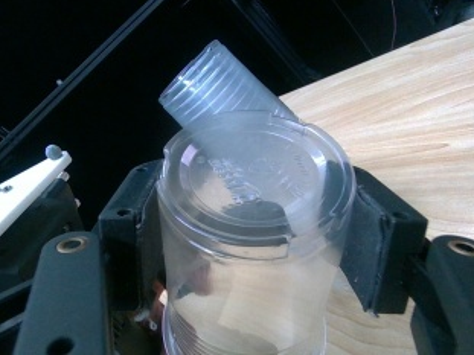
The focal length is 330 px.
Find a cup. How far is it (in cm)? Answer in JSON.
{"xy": [256, 180], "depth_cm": 8.8}
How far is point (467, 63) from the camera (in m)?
0.308
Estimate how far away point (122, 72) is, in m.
1.109
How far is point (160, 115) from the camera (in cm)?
118.8
